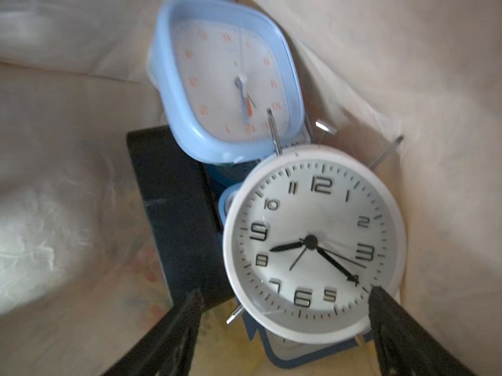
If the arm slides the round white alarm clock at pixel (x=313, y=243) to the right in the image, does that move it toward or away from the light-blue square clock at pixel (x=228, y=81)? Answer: away from
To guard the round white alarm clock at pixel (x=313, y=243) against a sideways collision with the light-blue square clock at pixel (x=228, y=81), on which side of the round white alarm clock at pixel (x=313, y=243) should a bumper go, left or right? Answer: left
